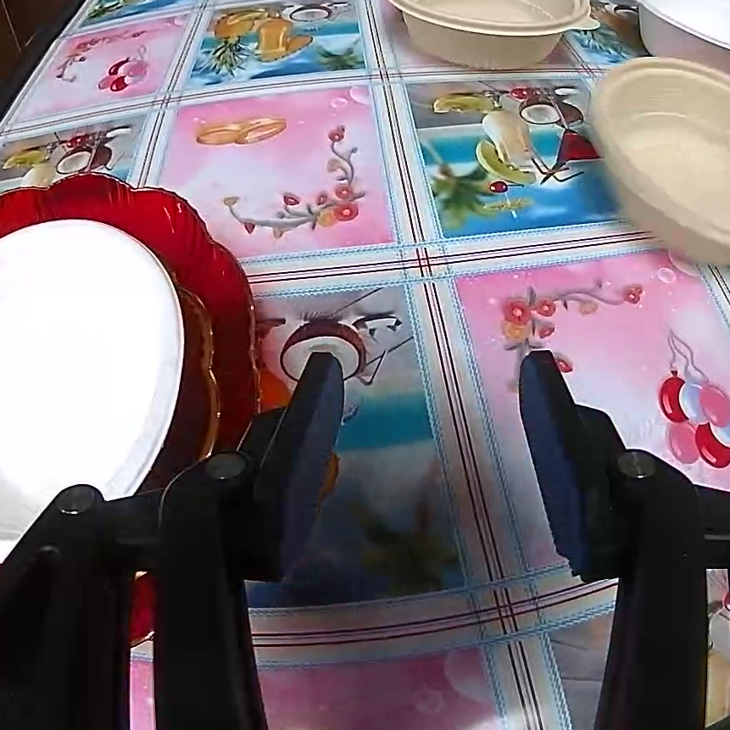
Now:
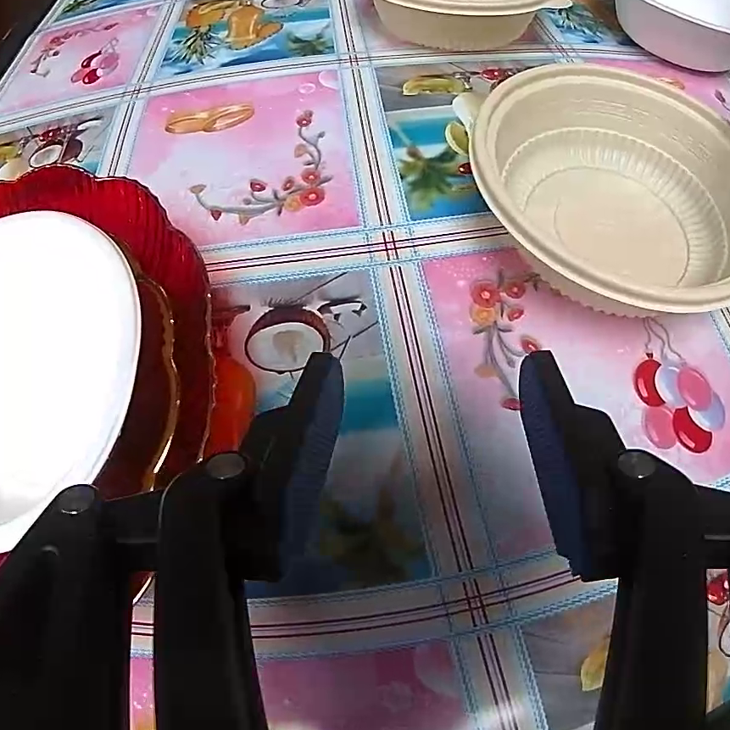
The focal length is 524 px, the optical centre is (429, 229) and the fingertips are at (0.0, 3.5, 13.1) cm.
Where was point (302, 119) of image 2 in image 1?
[334, 134]
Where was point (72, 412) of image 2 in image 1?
[109, 422]
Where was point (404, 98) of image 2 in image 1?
[435, 116]
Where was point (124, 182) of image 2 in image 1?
[160, 193]
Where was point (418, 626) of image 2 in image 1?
[451, 633]
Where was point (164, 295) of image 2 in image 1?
[203, 307]
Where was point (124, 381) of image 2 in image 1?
[165, 393]
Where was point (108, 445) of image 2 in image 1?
[151, 457]
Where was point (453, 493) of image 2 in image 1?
[485, 504]
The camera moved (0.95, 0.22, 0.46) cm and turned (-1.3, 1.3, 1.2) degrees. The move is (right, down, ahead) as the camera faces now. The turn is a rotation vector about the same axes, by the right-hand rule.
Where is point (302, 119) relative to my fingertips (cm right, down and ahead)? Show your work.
Same point in image 1: (334, 134)
Lens distortion: too large to triangulate
Depth by eye ≈ 28.1 cm
Right of the camera ≈ -7.1 cm
Down from the camera ≈ -6.1 cm
From the fingertips = (right, down, depth) - fingertips = (-7.1, -6.1, 28.1) - (0.0, 3.5, 13.1) = (-7.1, -9.6, 15.0) cm
Would the fingertips close on that exact spot? no
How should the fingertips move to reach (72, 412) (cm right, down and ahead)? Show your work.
Same point in image 1: (109, 422)
Lens distortion: too large to triangulate
Depth by eye ≈ 12.5 cm
Right of the camera ≈ -10.8 cm
Down from the camera ≈ 5.6 cm
From the fingertips = (right, down, depth) - fingertips = (-10.8, 5.6, 12.5) - (0.0, 3.5, 13.1) = (-10.8, 2.1, -0.6) cm
Would the fingertips close on that exact spot? no
